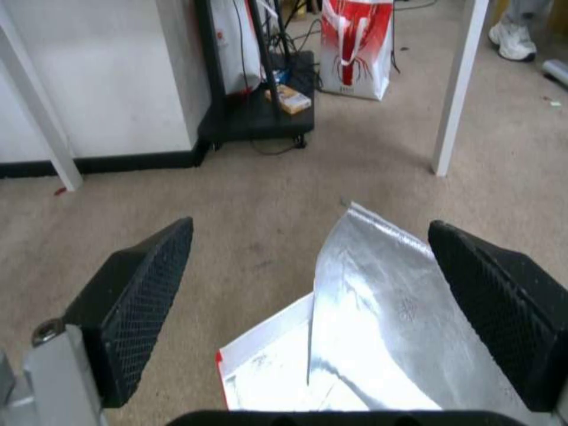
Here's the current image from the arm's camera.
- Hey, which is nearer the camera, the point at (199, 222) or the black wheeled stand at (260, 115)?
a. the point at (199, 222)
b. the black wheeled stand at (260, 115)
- a
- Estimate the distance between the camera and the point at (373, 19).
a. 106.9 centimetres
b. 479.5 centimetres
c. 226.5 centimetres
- a
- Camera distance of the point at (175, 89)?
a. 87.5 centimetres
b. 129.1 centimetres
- a
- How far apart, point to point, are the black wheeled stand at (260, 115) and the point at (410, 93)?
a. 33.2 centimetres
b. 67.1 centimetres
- b
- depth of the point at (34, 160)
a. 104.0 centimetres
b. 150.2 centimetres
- a
